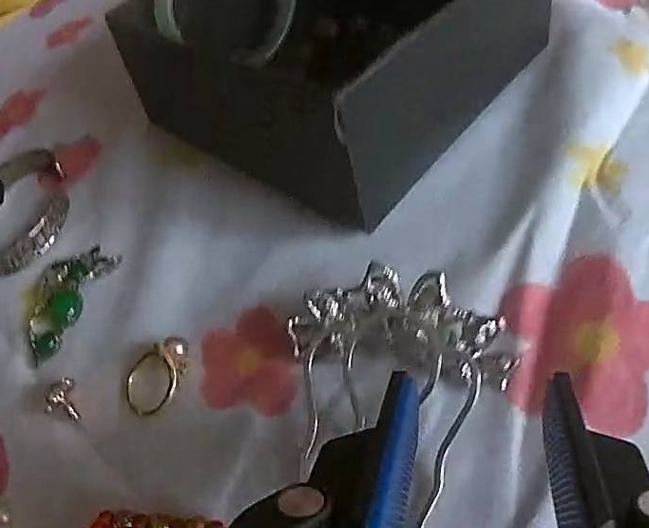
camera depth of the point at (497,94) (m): 0.207
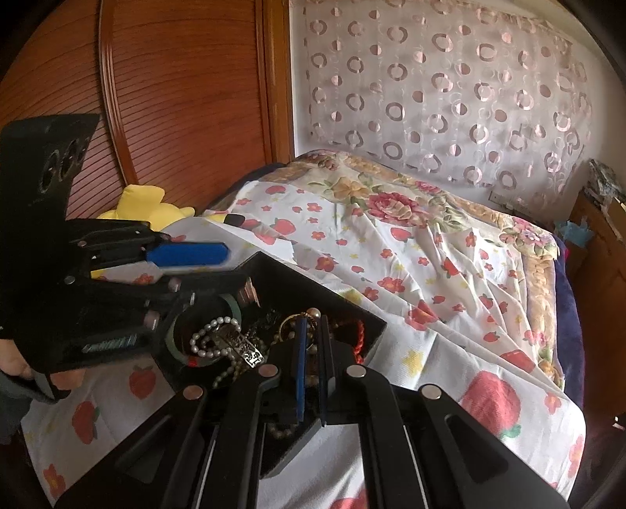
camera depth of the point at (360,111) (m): 1.570
